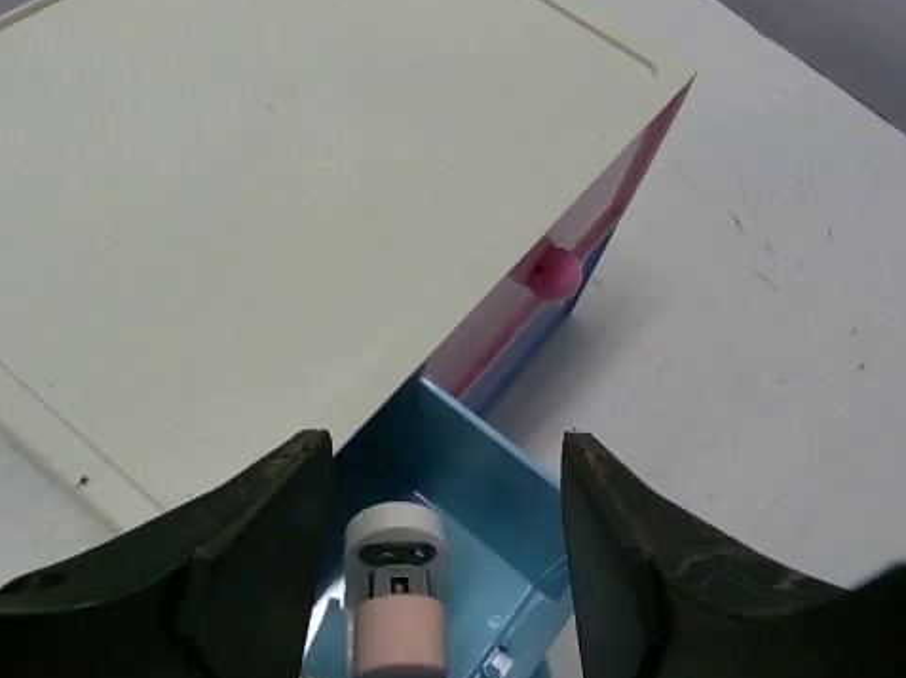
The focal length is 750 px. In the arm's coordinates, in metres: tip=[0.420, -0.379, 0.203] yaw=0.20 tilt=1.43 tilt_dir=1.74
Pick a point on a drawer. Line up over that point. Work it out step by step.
Drawer: pixel (422, 451)
Where the gripper would land: (415, 539)
Gap right in the picture ≈ 0.002 m
Gap up in the picture ≈ 0.031 m
Picture right, in the arm's axes = (cos(yaw), sin(yaw)) = (cos(0.20), sin(0.20)) = (0.980, 0.199)
Picture up, in the arm's axes = (-sin(yaw), cos(yaw)) = (-0.199, 0.980)
Move = gap right × picture right + gap up × picture up = 0.002 × (0.980, 0.199) + 0.031 × (-0.199, 0.980) = (-0.004, 0.031) m
Goal = tip + move = (0.420, -0.379) + (-0.004, 0.031) = (0.416, -0.348) m
Distance to move = √((-0.004)² + 0.031²) = 0.031 m
Lined up to begin with (within 0.02 m)? 0.031 ≥ 0.02, so no
